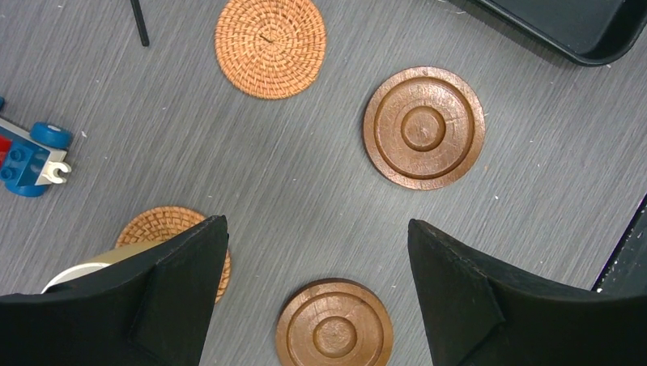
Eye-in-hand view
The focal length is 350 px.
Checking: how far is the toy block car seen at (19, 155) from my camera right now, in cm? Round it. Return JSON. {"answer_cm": 26}
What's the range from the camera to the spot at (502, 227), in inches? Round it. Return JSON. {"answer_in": 13}
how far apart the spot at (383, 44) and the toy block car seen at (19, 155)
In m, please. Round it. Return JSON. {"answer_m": 0.31}
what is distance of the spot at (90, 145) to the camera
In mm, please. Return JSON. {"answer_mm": 311}
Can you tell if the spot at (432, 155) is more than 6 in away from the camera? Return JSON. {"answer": true}
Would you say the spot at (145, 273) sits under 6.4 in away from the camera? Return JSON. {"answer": true}
